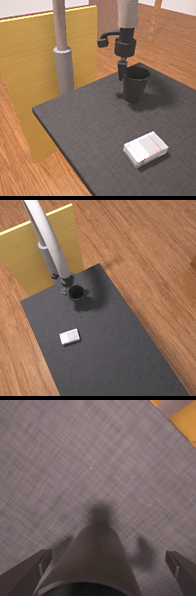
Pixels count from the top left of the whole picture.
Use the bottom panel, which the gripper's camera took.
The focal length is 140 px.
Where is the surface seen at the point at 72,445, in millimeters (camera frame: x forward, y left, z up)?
(165, 28, 60)

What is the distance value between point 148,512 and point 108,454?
8.6 cm

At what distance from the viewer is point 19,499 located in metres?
0.187

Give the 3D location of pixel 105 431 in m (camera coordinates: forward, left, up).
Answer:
(0.159, -0.009, 0.073)

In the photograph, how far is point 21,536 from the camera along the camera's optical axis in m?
0.200

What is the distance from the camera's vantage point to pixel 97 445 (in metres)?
0.163

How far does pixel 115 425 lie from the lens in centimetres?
15.7

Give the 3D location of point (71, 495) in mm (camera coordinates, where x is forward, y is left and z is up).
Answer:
(180, 33, 3)

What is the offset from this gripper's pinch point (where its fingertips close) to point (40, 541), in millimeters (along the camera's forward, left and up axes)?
(99, 84, -20)

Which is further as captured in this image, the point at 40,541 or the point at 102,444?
the point at 40,541

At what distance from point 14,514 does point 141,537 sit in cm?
16.7

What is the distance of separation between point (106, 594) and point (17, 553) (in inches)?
5.23

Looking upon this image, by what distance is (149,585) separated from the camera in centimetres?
20.5

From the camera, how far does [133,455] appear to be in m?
0.163

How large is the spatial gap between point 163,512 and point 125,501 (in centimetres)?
4.9

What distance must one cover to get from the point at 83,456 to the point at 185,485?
0.125 meters

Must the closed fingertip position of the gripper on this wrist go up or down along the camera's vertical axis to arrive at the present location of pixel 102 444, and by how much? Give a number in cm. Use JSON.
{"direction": "up", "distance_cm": 10.0}

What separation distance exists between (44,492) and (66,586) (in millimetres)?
109

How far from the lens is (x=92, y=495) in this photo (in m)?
0.178

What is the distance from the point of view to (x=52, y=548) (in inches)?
7.91

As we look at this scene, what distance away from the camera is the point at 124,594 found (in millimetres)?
140
